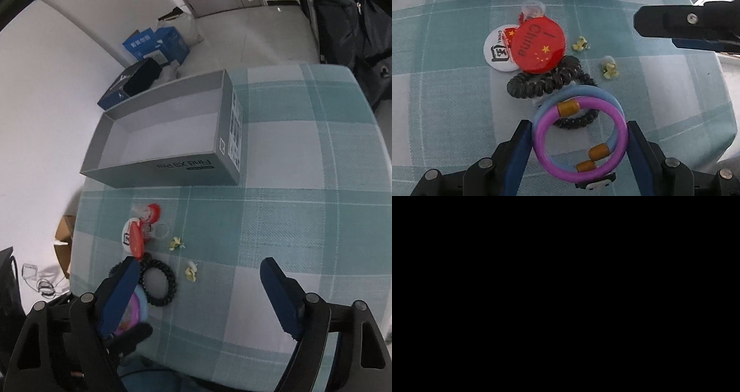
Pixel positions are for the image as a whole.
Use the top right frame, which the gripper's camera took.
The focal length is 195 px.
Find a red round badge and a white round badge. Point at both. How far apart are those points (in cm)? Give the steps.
Red round badge: at (538, 45), depth ≈ 13.5 cm
White round badge: at (498, 52), depth ≈ 14.3 cm
Offset across the image ≈ 3.4 cm
Depth offset = 14.3 − 13.5 = 0.8 cm
Total distance = √(offset across the image² + depth offset²) = √(3.4² + 0.8²) = 3.5 cm
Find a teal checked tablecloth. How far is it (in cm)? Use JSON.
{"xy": [666, 90], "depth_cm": 18.8}
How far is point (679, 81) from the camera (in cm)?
19.8
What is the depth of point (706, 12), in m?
0.073
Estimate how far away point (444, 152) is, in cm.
10.9
